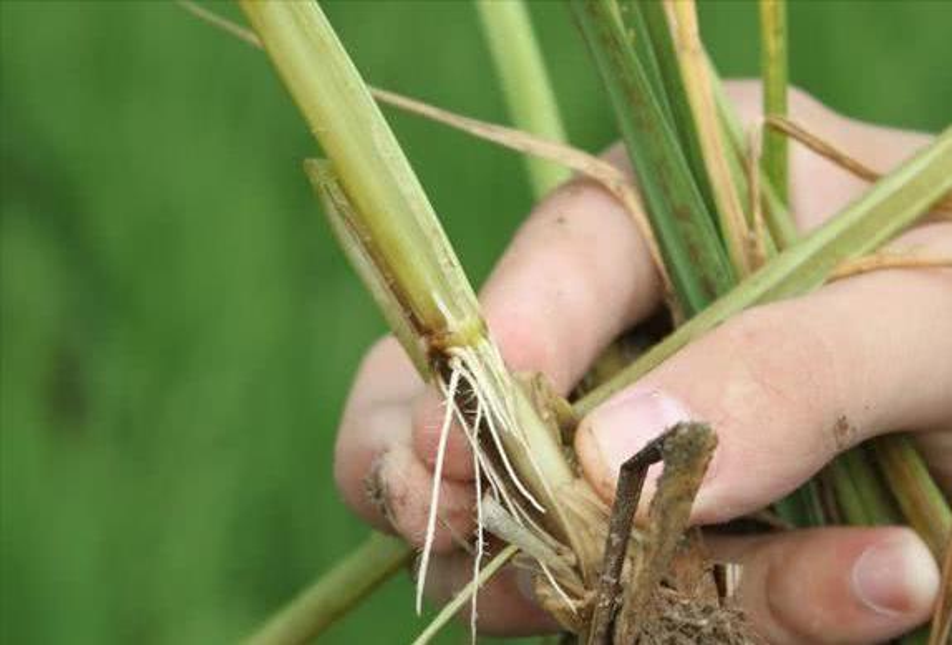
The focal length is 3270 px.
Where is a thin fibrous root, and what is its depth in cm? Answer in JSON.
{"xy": [437, 486], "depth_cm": 48.9}
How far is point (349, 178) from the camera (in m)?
0.472
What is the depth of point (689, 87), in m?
0.567
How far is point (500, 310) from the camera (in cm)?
57.3
